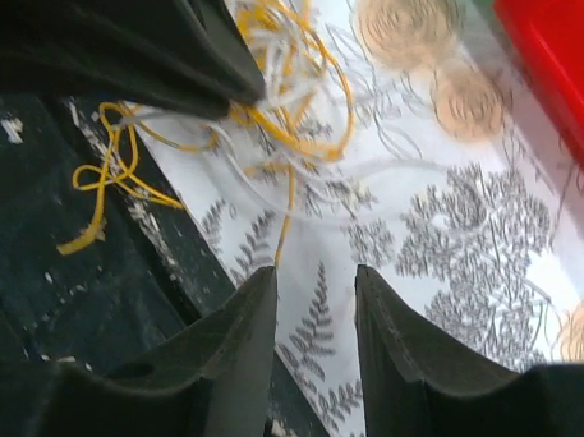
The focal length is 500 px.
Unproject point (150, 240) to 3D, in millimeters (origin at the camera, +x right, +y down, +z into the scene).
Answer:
(-59, 9, 213)

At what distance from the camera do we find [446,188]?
0.619 feet

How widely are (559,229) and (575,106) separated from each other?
2.02 inches

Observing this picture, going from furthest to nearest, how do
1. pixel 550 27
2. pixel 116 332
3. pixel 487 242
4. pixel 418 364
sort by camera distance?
1. pixel 116 332
2. pixel 487 242
3. pixel 550 27
4. pixel 418 364

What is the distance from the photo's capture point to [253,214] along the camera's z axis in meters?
0.199

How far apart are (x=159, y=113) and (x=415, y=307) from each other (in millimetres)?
127

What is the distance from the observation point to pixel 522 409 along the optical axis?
35mm

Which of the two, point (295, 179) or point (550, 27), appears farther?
point (295, 179)

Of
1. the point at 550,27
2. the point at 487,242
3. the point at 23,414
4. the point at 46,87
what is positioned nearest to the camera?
the point at 23,414

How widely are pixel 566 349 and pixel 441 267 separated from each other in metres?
0.056

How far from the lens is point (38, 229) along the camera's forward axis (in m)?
0.216

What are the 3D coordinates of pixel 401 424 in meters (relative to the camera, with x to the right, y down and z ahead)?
(0.015, 0.027, 0.065)

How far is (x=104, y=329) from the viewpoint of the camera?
0.212m

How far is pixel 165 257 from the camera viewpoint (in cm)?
21.2

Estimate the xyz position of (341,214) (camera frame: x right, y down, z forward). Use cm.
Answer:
(1.9, -0.2, 19.4)

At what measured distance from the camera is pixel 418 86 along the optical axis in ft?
0.625

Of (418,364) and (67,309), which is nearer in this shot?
(418,364)

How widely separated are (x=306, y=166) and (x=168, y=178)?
5.6 centimetres

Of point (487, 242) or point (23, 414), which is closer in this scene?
point (23, 414)

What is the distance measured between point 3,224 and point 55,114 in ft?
0.168

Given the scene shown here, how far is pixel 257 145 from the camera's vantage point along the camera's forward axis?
0.652 feet

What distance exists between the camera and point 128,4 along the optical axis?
9.4 cm

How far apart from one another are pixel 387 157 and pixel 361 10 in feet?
0.192
